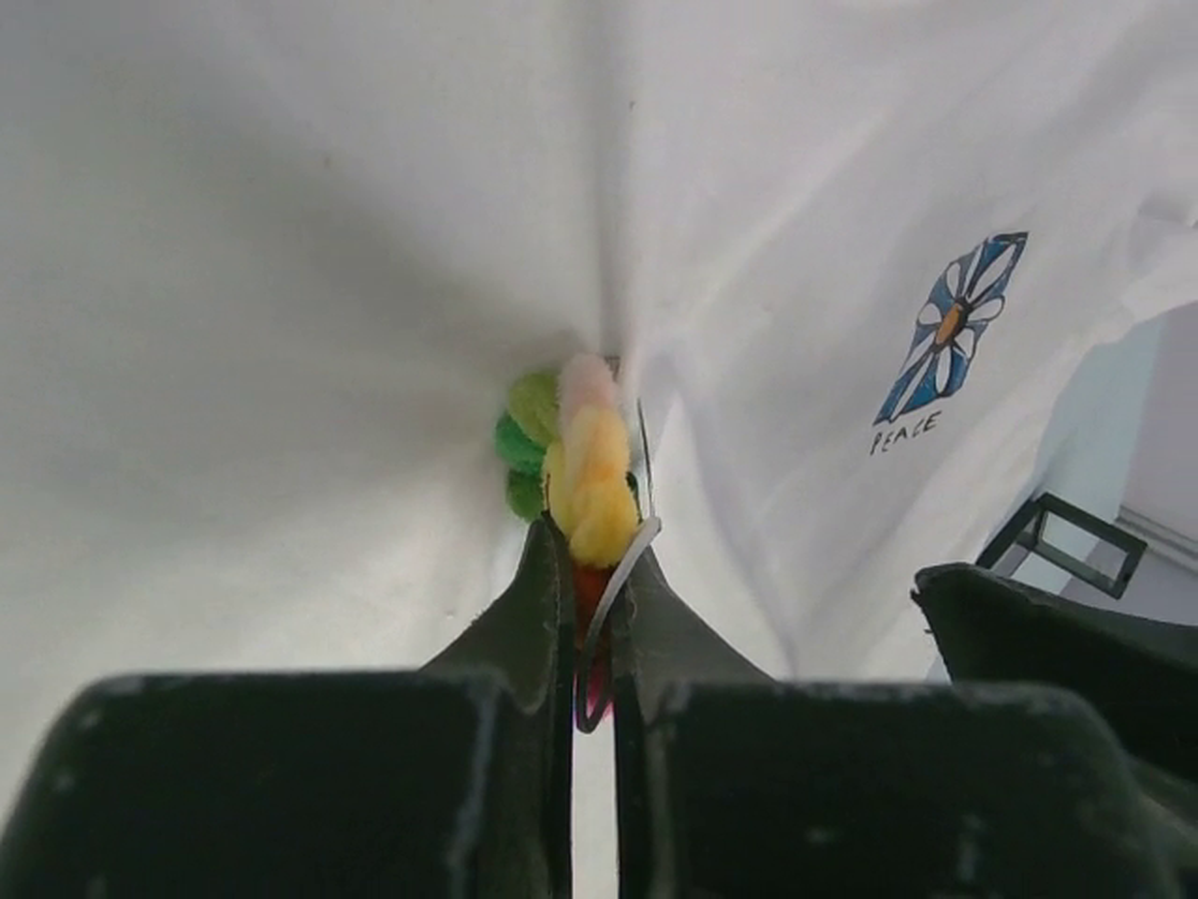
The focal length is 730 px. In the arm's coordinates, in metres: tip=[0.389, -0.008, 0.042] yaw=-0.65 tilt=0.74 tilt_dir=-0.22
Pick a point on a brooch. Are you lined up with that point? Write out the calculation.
Brooch: at (590, 471)
Spot straight below the gripper: (537, 494)
Offset right in the image ≈ -0.009 m, ignoring height (the point only appears right of the landing spot because of the viewpoint)
Offset up in the image ≈ 0.027 m
Image right, in the arm's axes = (cos(yaw), sin(yaw)) = (cos(-0.65), sin(-0.65)) = (0.796, -0.605)
Image up, in the arm's axes = (-sin(yaw), cos(yaw)) = (0.605, 0.796)
Move = offset right × image right + offset up × image up = -0.009 × (0.796, -0.605) + 0.027 × (0.605, 0.796) = (0.009, 0.027) m
Target = tip + move = (0.389, -0.008) + (0.009, 0.027) = (0.398, 0.019) m
Distance to move = √(0.009² + 0.027²) = 0.028 m
Lined up (within 0.02 m)? 0.028 ≥ 0.02, so no
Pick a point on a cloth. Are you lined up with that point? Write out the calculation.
Cloth: at (283, 281)
Spot straight below the gripper: (537, 494)
Offset right in the image ≈ -0.040 m
Offset up in the image ≈ 0.058 m
Image right, in the arm's axes = (cos(yaw), sin(yaw)) = (cos(-0.65), sin(-0.65)) = (0.796, -0.605)
Image up, in the arm's axes = (-sin(yaw), cos(yaw)) = (0.605, 0.796)
Move = offset right × image right + offset up × image up = -0.040 × (0.796, -0.605) + 0.058 × (0.605, 0.796) = (0.003, 0.070) m
Target = tip + move = (0.389, -0.008) + (0.003, 0.070) = (0.392, 0.062) m
Distance to move = √(0.003² + 0.070²) = 0.070 m
Lined up (within 0.02 m)? 0.070 ≥ 0.02, so no
